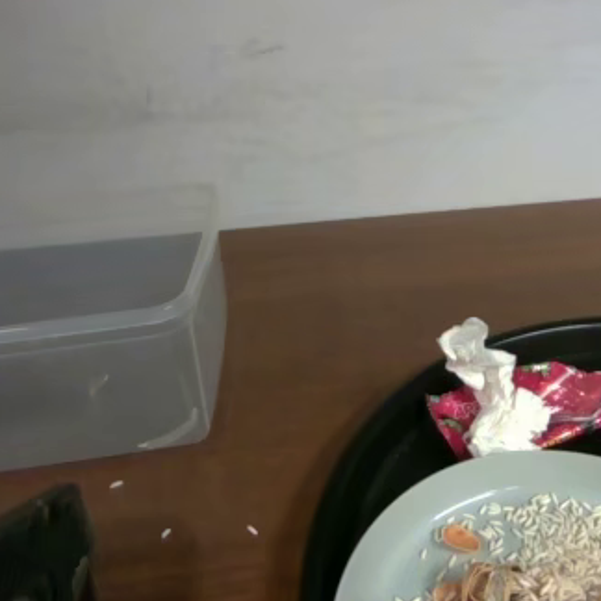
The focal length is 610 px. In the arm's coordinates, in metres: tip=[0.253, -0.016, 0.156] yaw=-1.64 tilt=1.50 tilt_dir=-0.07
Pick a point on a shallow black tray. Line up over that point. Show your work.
Shallow black tray: at (397, 453)
Spot straight below the gripper: below the picture
Error right in the picture ≈ -0.001 m
Error up in the picture ≈ 0.178 m
Picture right, in the arm's axes = (cos(yaw), sin(yaw)) = (cos(-1.64), sin(-1.64)) = (-0.069, -0.998)
Picture up, in the arm's axes = (-sin(yaw), cos(yaw)) = (0.998, -0.069)
Move = error right * picture right + error up * picture up = -0.001 * (-0.069, -0.998) + 0.178 * (0.998, -0.069) = (0.178, -0.011) m
New position = tip + move = (0.253, -0.016) + (0.178, -0.011) = (0.431, -0.027) m
Distance to move = sqrt(0.178^2 + (-0.011)^2) = 0.178 m
Lined up before the move (within 0.02 m)? 0.178 >= 0.02, so no
